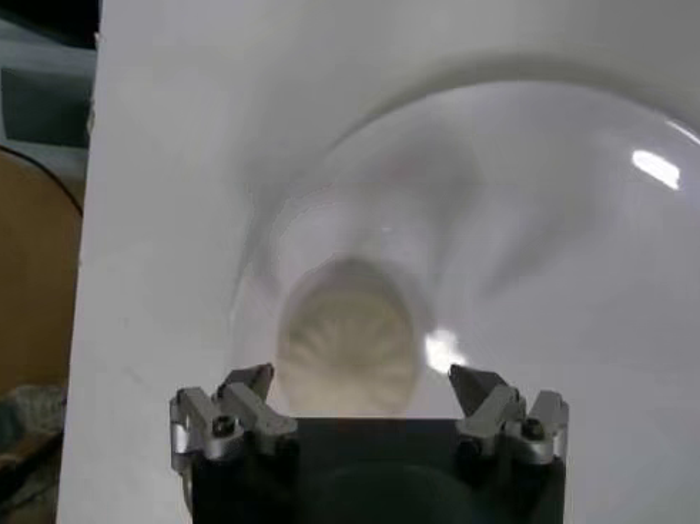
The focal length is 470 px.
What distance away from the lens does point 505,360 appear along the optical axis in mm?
272

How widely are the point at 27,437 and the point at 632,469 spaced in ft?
3.74

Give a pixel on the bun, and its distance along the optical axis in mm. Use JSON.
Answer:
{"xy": [347, 335], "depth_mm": 267}

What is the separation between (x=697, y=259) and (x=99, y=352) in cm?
35.3

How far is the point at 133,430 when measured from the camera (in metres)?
0.29

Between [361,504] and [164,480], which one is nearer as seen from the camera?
[361,504]

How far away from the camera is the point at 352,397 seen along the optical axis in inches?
10.50

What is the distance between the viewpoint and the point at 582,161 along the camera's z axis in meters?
0.25

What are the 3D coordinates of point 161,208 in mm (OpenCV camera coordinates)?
(-113, -32, 278)

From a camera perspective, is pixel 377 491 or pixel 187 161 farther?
pixel 187 161

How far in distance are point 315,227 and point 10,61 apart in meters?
0.82

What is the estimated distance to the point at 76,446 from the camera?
0.29 metres

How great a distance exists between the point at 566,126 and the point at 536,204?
0.141 ft

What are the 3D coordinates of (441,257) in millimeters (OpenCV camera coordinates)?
(51, -3, 267)

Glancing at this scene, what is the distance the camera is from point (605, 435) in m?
0.27

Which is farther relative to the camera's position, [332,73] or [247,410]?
[332,73]

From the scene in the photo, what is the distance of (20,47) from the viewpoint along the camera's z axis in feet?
2.52

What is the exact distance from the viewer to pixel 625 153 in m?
0.25
